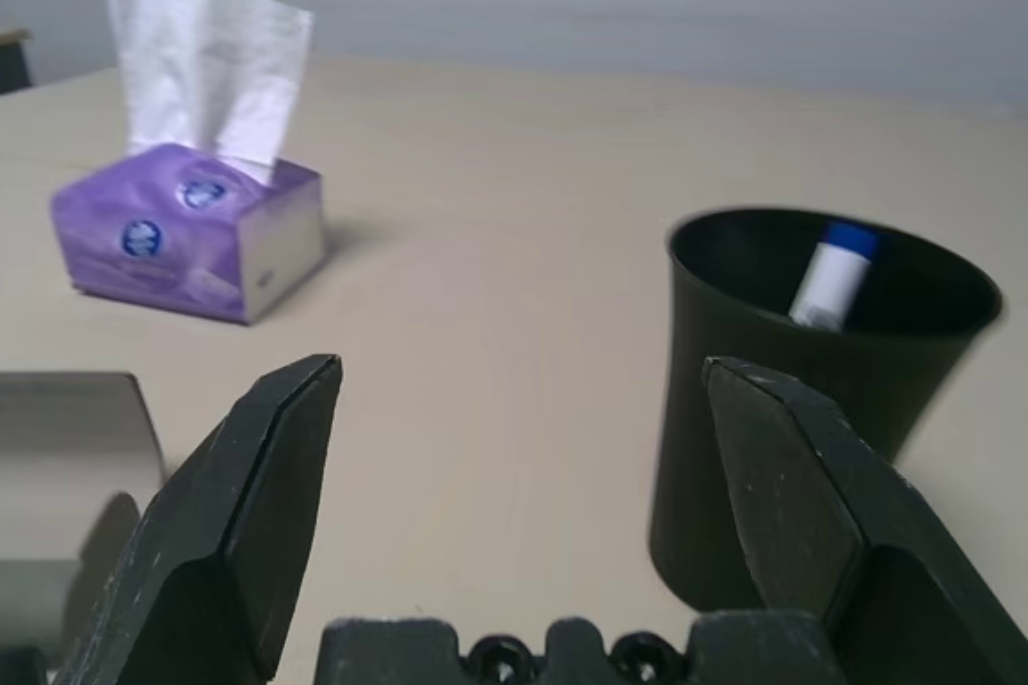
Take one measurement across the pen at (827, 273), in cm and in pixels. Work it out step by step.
Actual size ≈ 1.6 cm
Edge pixels: (808, 265), (860, 287)
Apparent size = √((860 - 808)² + (287 - 265)²) = 56 px
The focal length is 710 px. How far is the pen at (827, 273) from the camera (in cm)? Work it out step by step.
Depth = focal length × actual size / apparent size = 710 × 1.6 / 56 = 20.3 cm
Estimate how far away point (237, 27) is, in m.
0.385
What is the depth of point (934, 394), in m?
0.181
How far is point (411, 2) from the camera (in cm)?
142.4
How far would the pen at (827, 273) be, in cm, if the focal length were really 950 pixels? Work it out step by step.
Depth = focal length × actual size / apparent size = 950 × 1.6 / 56 = 27.1 cm
